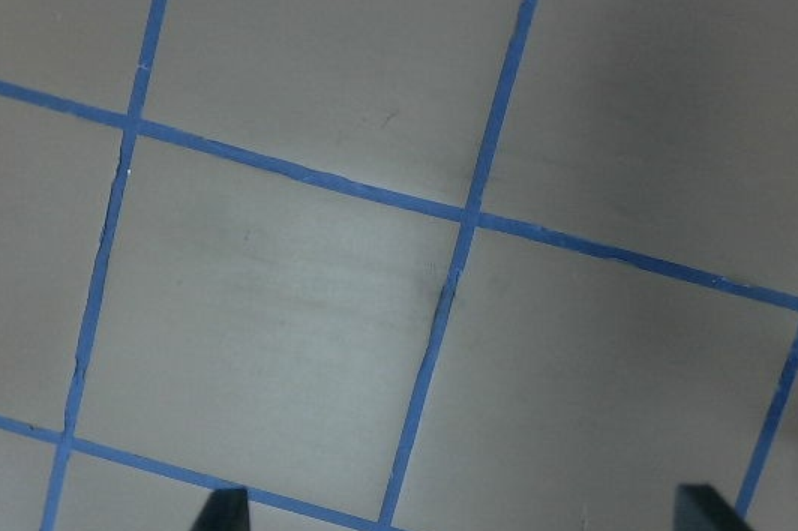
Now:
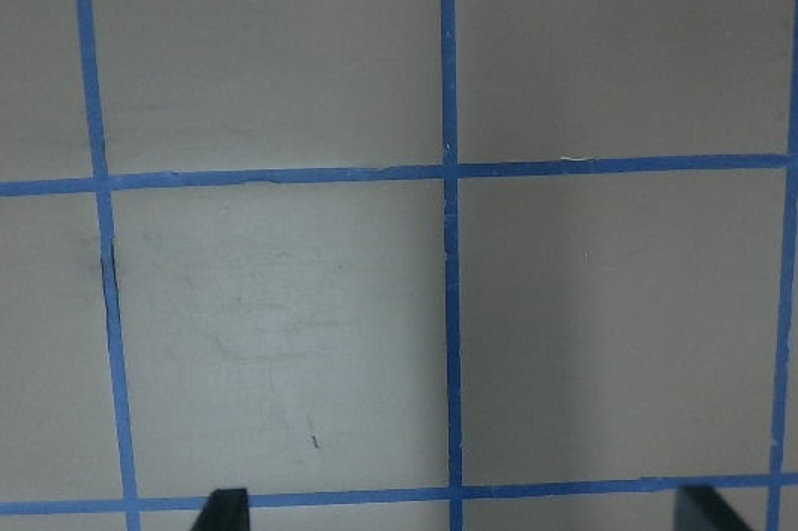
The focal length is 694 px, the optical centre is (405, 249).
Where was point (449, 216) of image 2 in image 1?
[793, 349]
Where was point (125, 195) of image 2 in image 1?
[487, 235]
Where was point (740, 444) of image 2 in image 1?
out of view
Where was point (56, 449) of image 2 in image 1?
[330, 453]
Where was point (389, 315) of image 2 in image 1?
[700, 426]
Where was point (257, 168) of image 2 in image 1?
[624, 247]
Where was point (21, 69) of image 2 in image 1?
[434, 87]
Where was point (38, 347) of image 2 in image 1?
[350, 352]
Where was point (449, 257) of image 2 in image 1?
[779, 388]
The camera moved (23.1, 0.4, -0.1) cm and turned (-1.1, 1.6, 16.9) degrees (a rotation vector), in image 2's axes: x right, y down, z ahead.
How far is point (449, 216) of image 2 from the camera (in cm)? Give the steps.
Match in image 1: (793, 349)
Lens distortion: small
Without the rotation = (793, 349) rotated by (1.1, -1.6, -16.9) degrees = (778, 222)
Shift in x = 778 − 449 = 329 px
Pixels from centre = 778 − 405 = 373 px
Depth = (focal length × move right − pixels from centre × move ahead) / shift = (694 × 23.1 − 373 × (-0.1)) / 329 = (16031.4 − (-37.3)) / 329 = 16068.7 / 329 = 48.8 cm
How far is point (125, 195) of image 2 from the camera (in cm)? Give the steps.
Match in image 1: (487, 235)
Lens distortion: small
Without the rotation = (487, 235) rotated by (1.1, -1.6, -16.9) degrees = (458, 202)
Shift in x = 458 − 125 = 333 px
Pixels from centre = 458 − 405 = 53 px
Depth = (focal length × move right − pixels from centre × move ahead) / shift = (694 × 23.1 − 53 × (-0.1)) / 333 = (16031.4 − (-5.3)) / 333 = 16036.7 / 333 = 48.2 cm
